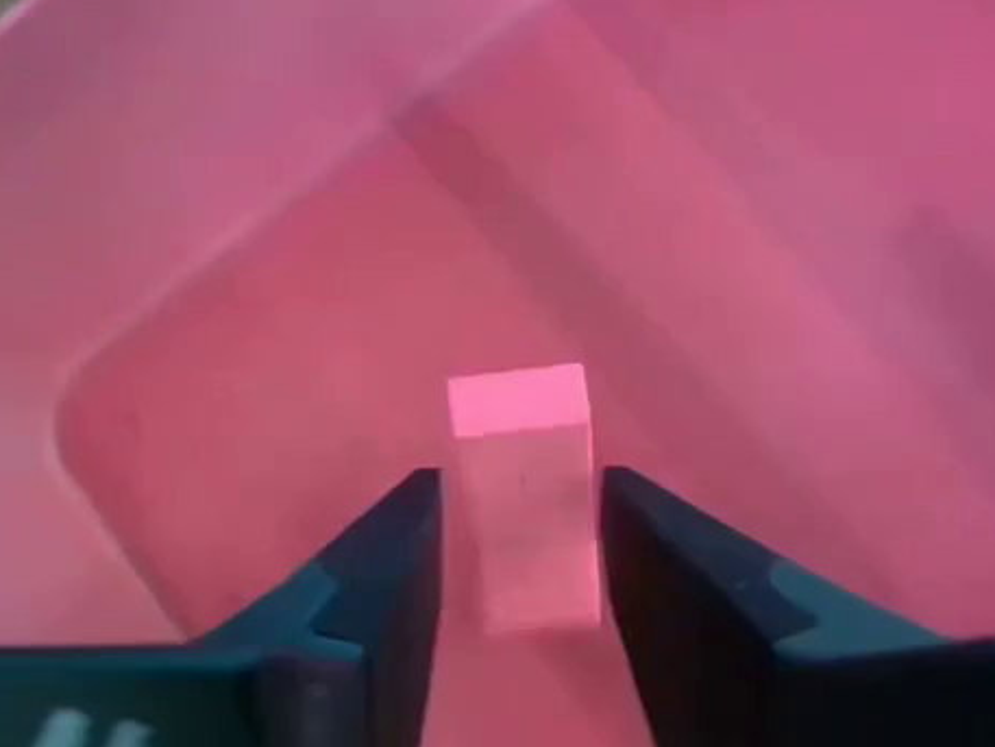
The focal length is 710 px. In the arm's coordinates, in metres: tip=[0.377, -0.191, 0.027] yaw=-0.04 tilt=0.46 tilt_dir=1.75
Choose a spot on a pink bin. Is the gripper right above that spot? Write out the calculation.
Pink bin: at (242, 207)
Spot straight below the gripper: (530, 483)
Offset right in the image ≈ -0.059 m
Offset up in the image ≈ 0.057 m
Image right, in the arm's axes = (cos(yaw), sin(yaw)) = (cos(-0.04), sin(-0.04)) = (0.999, -0.040)
Image up, in the arm's axes = (-sin(yaw), cos(yaw)) = (0.040, 0.999)
Move = offset right × image right + offset up × image up = -0.059 × (0.999, -0.040) + 0.057 × (0.040, 0.999) = (-0.057, 0.059) m
New position = tip + move = (0.377, -0.191) + (-0.057, 0.059) = (0.320, -0.132) m
Length of the move = √((-0.057)² + 0.059²) = 0.082 m
Lined up (within 0.02 m)? 0.082 ≥ 0.02, so no
